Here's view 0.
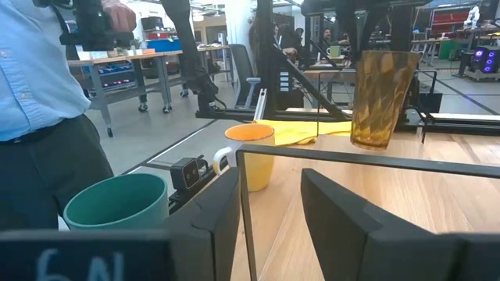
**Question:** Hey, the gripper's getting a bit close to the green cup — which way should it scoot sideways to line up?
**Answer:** left

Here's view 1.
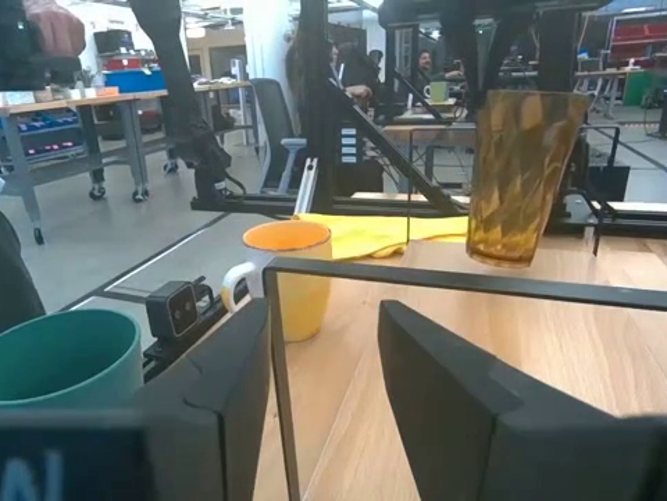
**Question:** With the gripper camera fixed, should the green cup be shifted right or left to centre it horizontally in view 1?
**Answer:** right

